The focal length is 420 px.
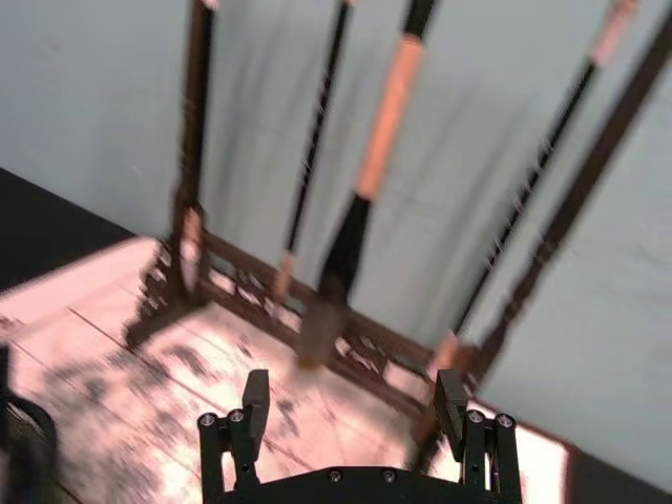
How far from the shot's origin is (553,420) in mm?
522

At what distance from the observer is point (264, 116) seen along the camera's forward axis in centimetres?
48.7

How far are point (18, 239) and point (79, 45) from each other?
9.44 inches

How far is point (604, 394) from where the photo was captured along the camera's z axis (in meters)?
0.48

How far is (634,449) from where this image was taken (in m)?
0.48

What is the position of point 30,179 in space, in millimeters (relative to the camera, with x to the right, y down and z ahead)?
(-449, -108, 608)

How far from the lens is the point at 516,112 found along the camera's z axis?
41.5 centimetres

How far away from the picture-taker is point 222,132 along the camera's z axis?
0.52 metres

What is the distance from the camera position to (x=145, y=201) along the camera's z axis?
20.47 inches

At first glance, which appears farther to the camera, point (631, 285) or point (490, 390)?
point (490, 390)

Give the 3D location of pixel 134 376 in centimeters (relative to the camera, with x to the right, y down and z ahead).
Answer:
(-18.5, 11.6, 38.2)

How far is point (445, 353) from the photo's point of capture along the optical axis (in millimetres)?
347

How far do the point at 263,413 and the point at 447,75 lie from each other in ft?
1.30

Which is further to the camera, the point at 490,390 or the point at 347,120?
the point at 490,390

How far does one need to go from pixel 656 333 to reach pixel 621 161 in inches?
7.52

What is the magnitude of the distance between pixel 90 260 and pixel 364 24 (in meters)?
0.40

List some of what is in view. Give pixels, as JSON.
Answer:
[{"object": "tall dark wooden brush rack", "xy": [194, 158]}]

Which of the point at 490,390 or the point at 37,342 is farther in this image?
the point at 490,390
